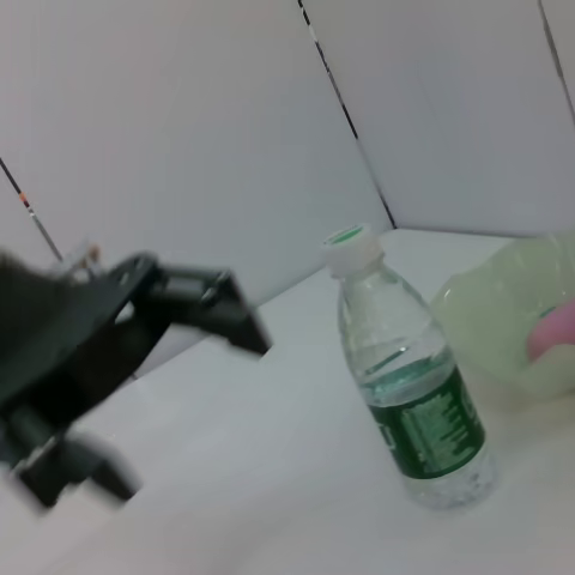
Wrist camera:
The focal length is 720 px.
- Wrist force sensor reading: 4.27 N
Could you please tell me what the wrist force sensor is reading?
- The wrist force sensor is reading 4.27 N.
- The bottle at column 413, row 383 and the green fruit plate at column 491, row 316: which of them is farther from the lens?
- the green fruit plate
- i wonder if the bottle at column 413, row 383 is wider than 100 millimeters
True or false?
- false
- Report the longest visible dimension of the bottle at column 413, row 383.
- 178 millimeters
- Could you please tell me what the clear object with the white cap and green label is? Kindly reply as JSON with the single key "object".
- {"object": "bottle"}
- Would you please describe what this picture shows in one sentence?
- A dark robot gripper, out of focus, is over a white surface where a clear bottle with a green label stands beside a pale green dish holding something pink, with pale walls behind.
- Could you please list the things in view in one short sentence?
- In view are a black gripper, a green-labelled bottle, a pale green dish with a pink object in it, a white surface and pale walls.
